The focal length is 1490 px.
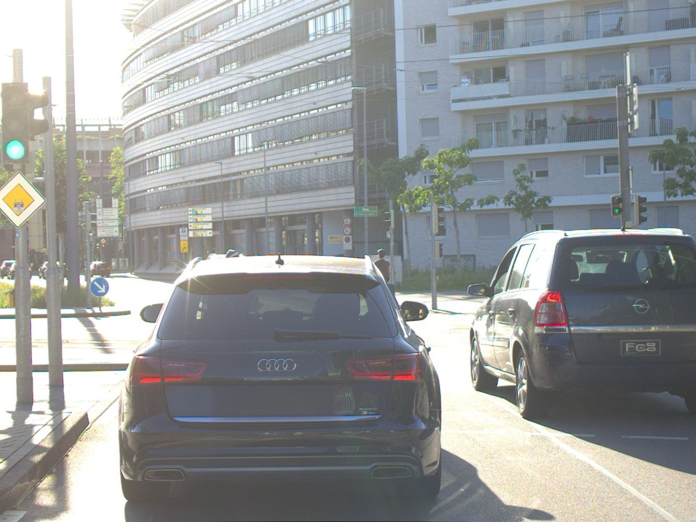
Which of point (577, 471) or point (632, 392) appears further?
point (632, 392)

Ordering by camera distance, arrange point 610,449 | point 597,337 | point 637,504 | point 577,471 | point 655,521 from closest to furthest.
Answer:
point 655,521 → point 637,504 → point 577,471 → point 610,449 → point 597,337

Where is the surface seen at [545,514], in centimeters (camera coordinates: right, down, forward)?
(110, 141, 835)

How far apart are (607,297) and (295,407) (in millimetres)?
4859

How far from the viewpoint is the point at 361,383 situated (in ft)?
24.8

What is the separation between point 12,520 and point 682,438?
18.3 ft

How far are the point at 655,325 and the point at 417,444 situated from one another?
184 inches

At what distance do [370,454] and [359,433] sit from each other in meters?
0.12

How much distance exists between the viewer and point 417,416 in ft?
25.0

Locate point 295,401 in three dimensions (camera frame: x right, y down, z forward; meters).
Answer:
(-0.27, 0.71, 7.52)

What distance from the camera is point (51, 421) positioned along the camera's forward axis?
1216cm

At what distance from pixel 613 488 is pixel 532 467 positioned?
0.96 metres

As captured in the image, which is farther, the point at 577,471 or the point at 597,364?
the point at 597,364

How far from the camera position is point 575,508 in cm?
858

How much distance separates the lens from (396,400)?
757 cm

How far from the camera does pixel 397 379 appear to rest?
7.64 metres

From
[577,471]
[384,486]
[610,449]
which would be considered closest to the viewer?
[384,486]

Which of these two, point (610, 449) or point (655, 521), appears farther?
point (610, 449)

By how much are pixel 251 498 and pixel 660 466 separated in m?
3.56

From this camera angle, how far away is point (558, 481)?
9.45 meters

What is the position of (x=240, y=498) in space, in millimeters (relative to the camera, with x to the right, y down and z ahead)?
(-563, 1241, 7844)

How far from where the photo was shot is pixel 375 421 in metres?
7.62

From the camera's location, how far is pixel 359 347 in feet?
24.9
